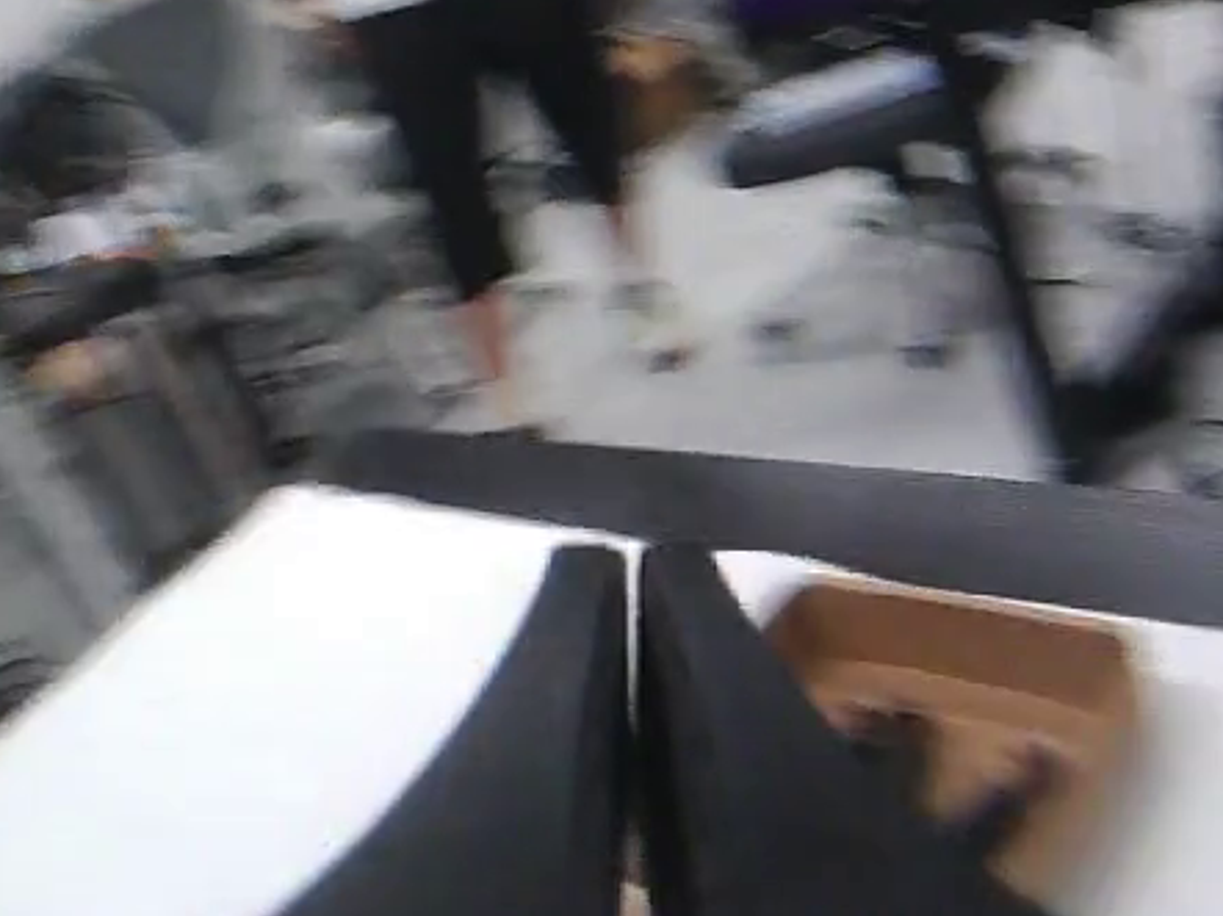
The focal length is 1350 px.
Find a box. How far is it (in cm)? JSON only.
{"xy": [1005, 676], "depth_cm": 52.3}
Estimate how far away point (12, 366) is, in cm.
204.7
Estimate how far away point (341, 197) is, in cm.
262.5
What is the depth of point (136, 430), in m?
2.61
